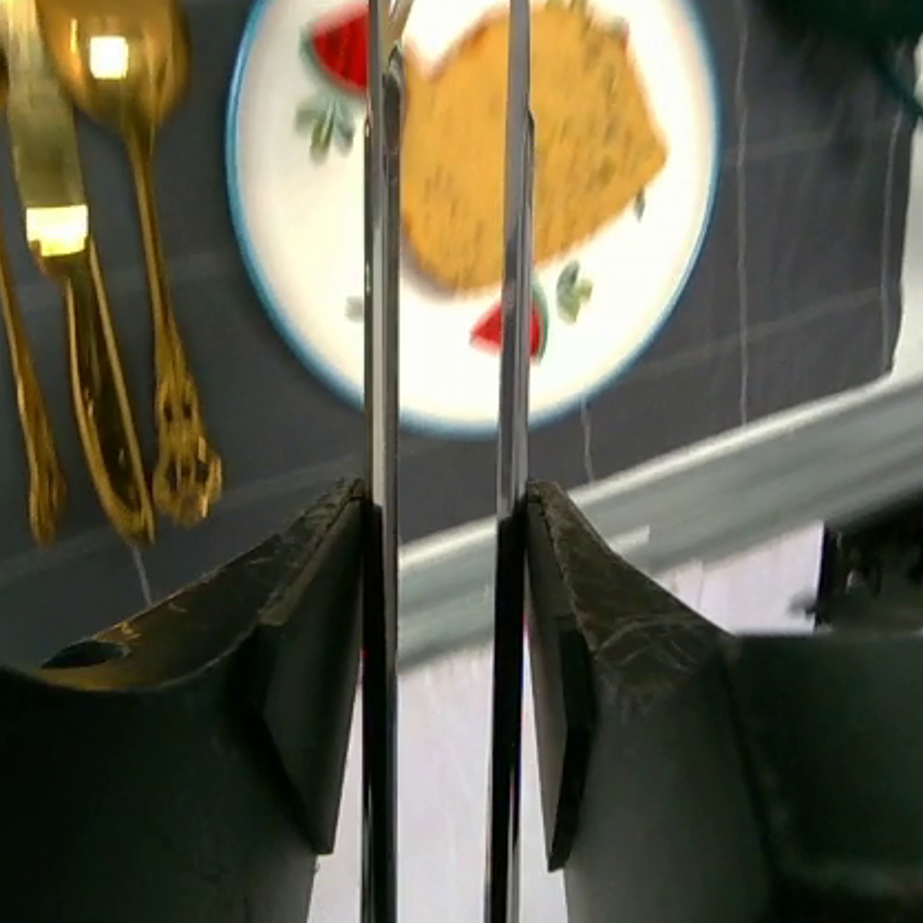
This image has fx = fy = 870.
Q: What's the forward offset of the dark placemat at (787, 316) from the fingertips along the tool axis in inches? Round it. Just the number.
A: 9
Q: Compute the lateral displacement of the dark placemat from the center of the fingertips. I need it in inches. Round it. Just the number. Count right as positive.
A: 6
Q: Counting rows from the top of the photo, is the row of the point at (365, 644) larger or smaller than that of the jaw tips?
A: larger
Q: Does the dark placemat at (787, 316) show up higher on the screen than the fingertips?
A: yes
